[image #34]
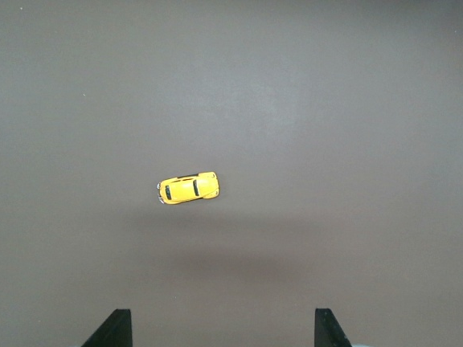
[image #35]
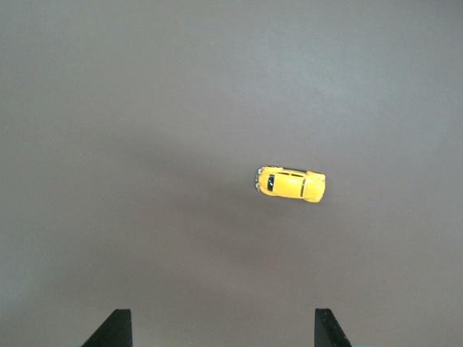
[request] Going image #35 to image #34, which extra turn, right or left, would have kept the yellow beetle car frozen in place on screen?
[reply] left
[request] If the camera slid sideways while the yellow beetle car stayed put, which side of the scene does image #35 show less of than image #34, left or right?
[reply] right
